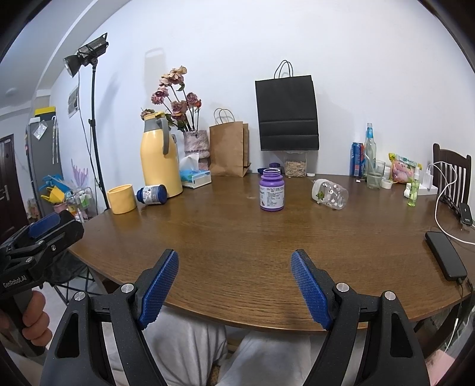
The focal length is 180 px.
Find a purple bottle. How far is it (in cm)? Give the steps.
Location: (272, 193)
Endpoints: (258, 189), (284, 189)
Size in the image = 284 - 258 = 26 px
Physical size ≈ 6.4 cm
Depth = focal length × physical size / size in the image = 180 × 6.4 / 26 = 44.3 cm
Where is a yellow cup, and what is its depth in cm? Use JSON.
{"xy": [122, 198], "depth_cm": 51.2}
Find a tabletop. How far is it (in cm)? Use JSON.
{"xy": [237, 237], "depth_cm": 35.6}
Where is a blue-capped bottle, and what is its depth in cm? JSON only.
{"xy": [152, 194], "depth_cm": 54.5}
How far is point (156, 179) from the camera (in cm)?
59.6
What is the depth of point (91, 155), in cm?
133.4
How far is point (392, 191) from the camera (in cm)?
51.4
